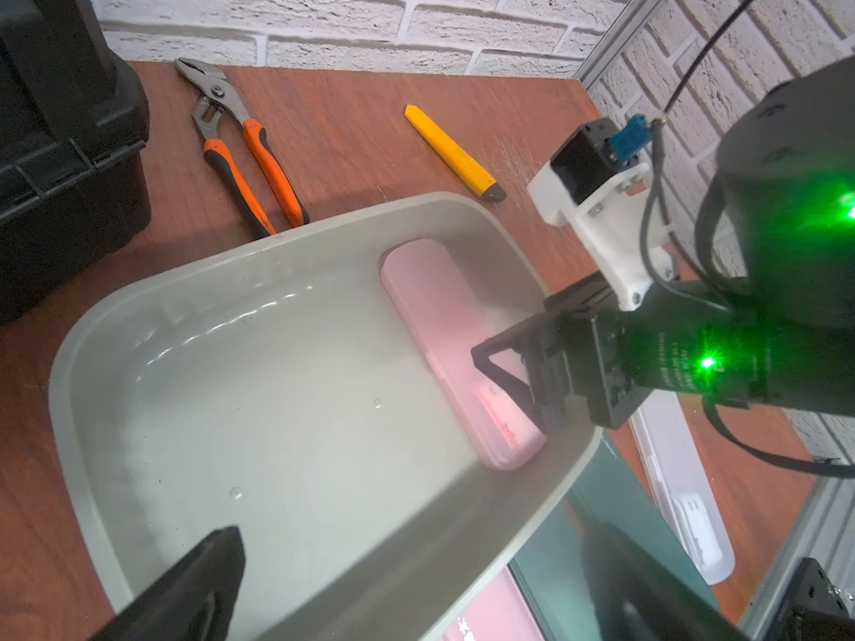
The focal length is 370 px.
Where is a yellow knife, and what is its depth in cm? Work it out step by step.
Position in the image: (453, 154)
Endpoints: (405, 108), (499, 201)
Size in pixels = √((499 − 405)² + (201 − 108)²) = 132 px
Actual size ≈ 15.7 cm
Depth = focal length × actual size / size in pixels = 370 × 15.7 / 132 = 44.0 cm
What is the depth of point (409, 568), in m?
0.262
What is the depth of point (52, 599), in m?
0.203
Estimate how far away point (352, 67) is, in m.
0.462
